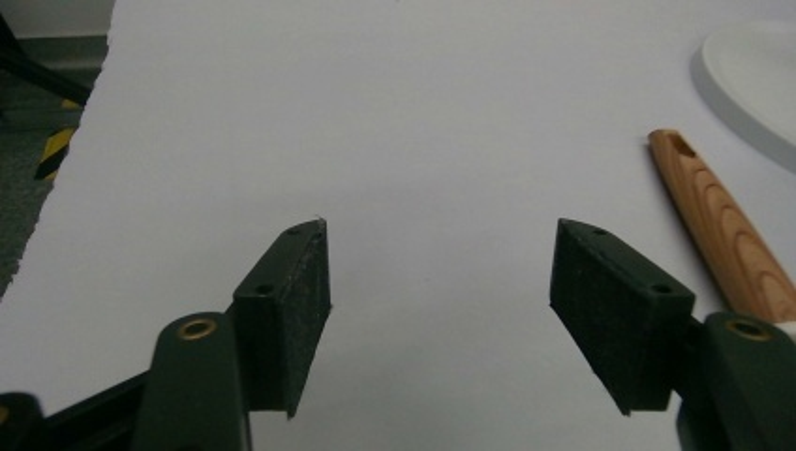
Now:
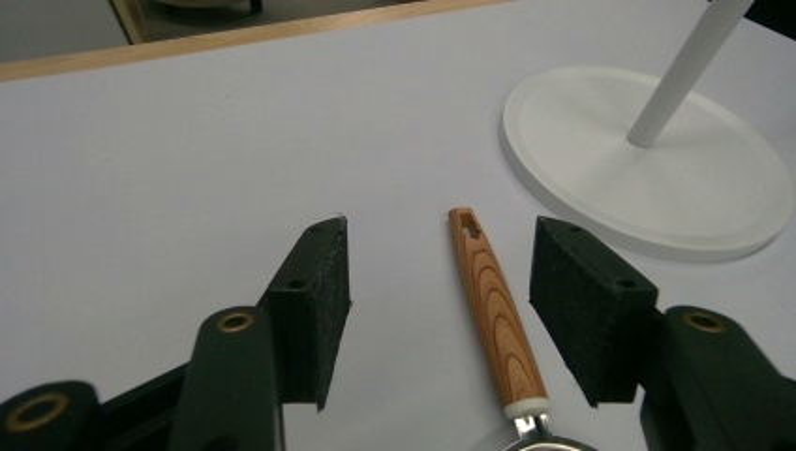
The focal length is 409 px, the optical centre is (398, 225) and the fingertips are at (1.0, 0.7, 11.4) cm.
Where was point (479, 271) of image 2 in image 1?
[704, 188]
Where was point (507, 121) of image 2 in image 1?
[709, 61]
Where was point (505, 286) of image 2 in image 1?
[739, 205]
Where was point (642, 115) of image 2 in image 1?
out of view
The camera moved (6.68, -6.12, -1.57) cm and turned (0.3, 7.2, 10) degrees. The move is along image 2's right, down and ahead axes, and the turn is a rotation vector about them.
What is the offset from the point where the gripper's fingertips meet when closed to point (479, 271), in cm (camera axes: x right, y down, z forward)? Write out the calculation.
In image 1: (704, 188)
Lens distortion: small
With the camera's turn undone = (704, 188) rotated by (-0.3, -7.2, -10) degrees = (621, 149)
Shift in x = 621 - 479 = 142 px
Pixels from centre = 621 - 398 = 223 px
Depth = (focal length * move right - pixels from centre * move ahead) / shift = (409 * 6.68 - 223 * (-1.57)) / 142 = (2732.12 - (-350.11)) / 142 = 3082.23 / 142 = 21.7 cm
Right of the camera = (x - centre x) * depth / focal length = (479 - 398) * 21.7 / 409 = 4.3 cm
Down from the camera = (y - centre y) * depth / focal length = (271 - 225) * 21.7 / 409 = 2.4 cm
From the fingertips = (right, down, depth) - fingertips = (4.3, 2.4, 21.7) - (1.0, 0.7, 11.4) = (3.3, 1.7, 10.3) cm
Between the fingers? no
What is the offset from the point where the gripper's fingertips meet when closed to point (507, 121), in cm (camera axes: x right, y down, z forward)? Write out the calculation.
In image 1: (709, 61)
Lens distortion: small
With the camera's turn undone = (709, 61) rotated by (-0.3, -7.2, -10) degrees = (605, 33)
Shift in x = 605 - 507 = 98 px
Pixels from centre = 605 - 398 = 207 px
Depth = (focal length * move right - pixels from centre * move ahead) / shift = (409 * 6.68 - 207 * (-1.57)) / 98 = (2732.12 - (-324.99)) / 98 = 3057.11 / 98 = 31.2 cm
Right of the camera = (x - centre x) * depth / focal length = (507 - 398) * 31.2 / 409 = 8.3 cm
Down from the camera = (y - centre y) * depth / focal length = (121 - 225) * 31.2 / 409 = -7.9 cm
From the fingertips = (right, down, depth) - fingertips = (8.3, -7.9, 31.2) - (1.0, 0.7, 11.4) = (7.3, -8.6, 19.8) cm
Between the fingers? no
